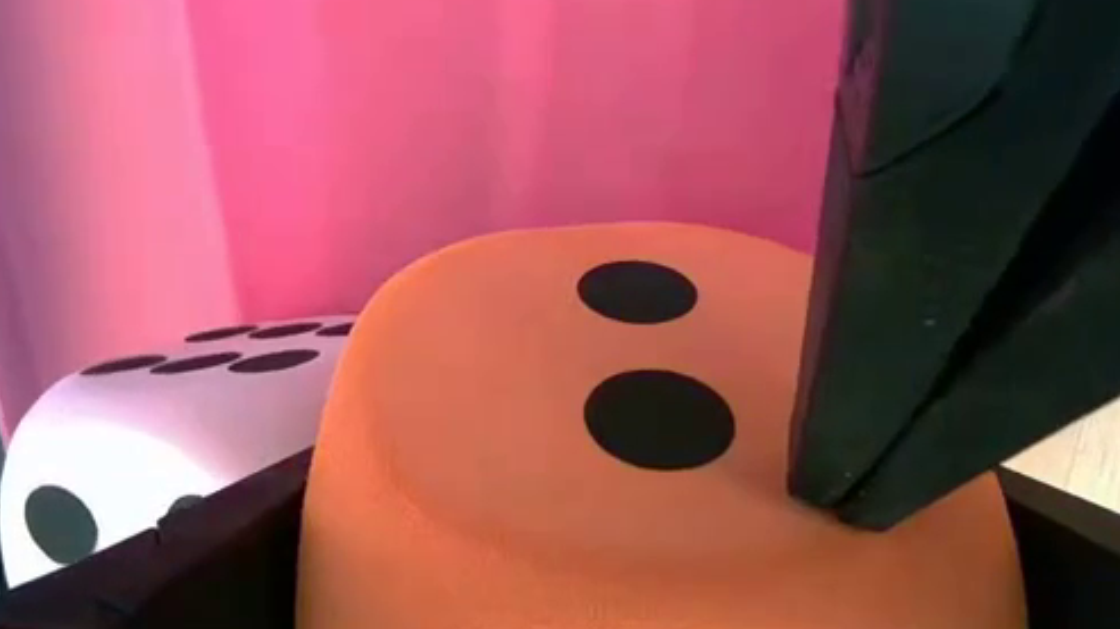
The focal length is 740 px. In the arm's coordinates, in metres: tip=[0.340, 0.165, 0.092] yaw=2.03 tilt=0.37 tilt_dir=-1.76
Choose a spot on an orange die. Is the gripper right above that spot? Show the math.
Orange die: at (614, 521)
Going straight down, the gripper lands at: (622, 471)
Error right in the image: about 0.007 m
Error up in the image: about 0.008 m, after correcting for the viewing angle (in raw pixels, the point is below the landing spot)
Image right, in the arm's axes = (cos(yaw), sin(yaw)) = (cos(2.03), sin(2.03)) = (-0.443, 0.896)
Image up, in the arm's axes = (-sin(yaw), cos(yaw)) = (-0.896, -0.443)
Move = error right * image right + error up * image up = 0.007 * (-0.443, 0.896) + 0.008 * (-0.896, -0.443) = (-0.010, 0.003) m
Target = tip + move = (0.340, 0.165) + (-0.010, 0.003) = (0.330, 0.168) m
Distance to move = sqrt((-0.010)^2 + 0.003^2) = 0.010 m
Lined up (within 0.02 m)? 0.010 < 0.02, so yes
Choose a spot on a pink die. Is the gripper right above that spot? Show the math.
Pink die: at (119, 439)
Going straight down, the gripper lands at: (622, 471)
Error right in the image: about -0.087 m
Error up in the image: about 0.001 m
Image right, in the arm's axes = (cos(yaw), sin(yaw)) = (cos(2.03), sin(2.03)) = (-0.443, 0.896)
Image up, in the arm's axes = (-sin(yaw), cos(yaw)) = (-0.896, -0.443)
Move = error right * image right + error up * image up = -0.087 * (-0.443, 0.896) + 0.001 * (-0.896, -0.443) = (0.038, -0.078) m
Target = tip + move = (0.340, 0.165) + (0.038, -0.078) = (0.378, 0.087) m
Distance to move = sqrt(0.038^2 + (-0.078)^2) = 0.087 m
Lined up (within 0.02 m)? 0.087 >= 0.02, so no
